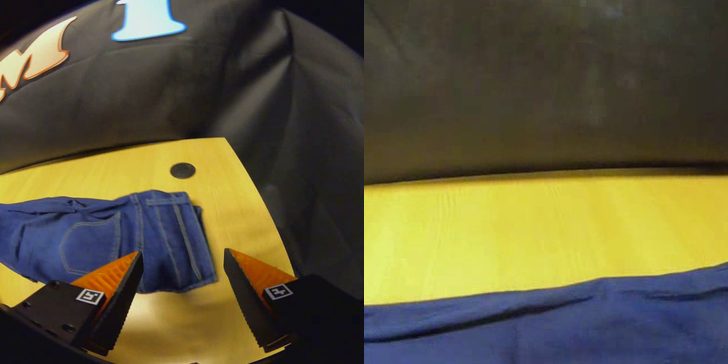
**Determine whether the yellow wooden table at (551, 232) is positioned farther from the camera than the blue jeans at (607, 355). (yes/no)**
yes

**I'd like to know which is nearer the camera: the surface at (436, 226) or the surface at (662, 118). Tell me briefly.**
The surface at (436, 226), it seems.

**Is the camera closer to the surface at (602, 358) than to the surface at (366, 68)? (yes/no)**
yes

